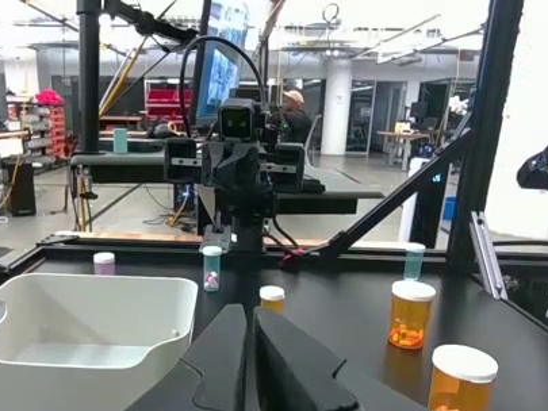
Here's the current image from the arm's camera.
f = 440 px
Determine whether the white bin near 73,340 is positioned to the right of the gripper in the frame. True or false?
false
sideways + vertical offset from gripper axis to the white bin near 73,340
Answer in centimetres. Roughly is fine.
16 cm left / 20 cm down
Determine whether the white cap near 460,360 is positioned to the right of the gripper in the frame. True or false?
true
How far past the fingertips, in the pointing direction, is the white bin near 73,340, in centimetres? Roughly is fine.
31 cm
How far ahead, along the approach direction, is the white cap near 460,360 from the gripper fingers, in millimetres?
204 mm
